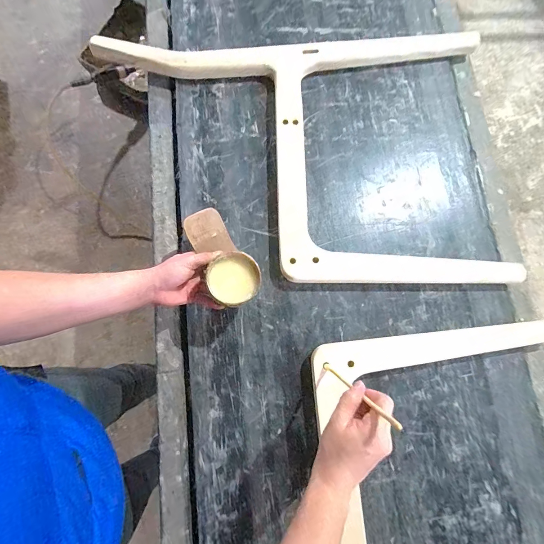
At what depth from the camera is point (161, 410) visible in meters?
0.53

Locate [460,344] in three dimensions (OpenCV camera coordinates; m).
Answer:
(0.315, 0.121, 0.537)

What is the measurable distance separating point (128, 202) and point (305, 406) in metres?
1.13

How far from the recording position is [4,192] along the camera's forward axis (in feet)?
4.26

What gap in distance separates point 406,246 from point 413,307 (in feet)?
0.37

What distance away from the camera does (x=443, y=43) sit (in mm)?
670

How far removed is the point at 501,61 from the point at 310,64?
1.50m

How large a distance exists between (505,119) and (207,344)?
1728 mm

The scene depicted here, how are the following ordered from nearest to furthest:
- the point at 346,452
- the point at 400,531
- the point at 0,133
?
the point at 346,452
the point at 400,531
the point at 0,133

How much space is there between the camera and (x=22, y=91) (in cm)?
133.5

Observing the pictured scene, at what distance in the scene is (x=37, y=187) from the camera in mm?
1312

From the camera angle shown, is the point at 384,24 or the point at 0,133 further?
the point at 0,133

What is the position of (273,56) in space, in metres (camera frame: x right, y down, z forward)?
(0.003, -0.428, 0.638)

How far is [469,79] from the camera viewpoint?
27.60 inches

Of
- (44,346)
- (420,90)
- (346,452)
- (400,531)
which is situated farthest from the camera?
(44,346)

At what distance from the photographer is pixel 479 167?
63.8 centimetres

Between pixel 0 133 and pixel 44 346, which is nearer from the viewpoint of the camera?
pixel 44 346

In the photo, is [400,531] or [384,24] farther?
[384,24]

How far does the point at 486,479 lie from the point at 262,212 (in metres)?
0.58

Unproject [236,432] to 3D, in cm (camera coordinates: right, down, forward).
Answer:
(-5.8, 26.0, 52.0)

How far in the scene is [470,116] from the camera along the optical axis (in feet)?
2.20

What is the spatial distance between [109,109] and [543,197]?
1926 millimetres

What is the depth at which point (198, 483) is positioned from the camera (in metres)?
0.51
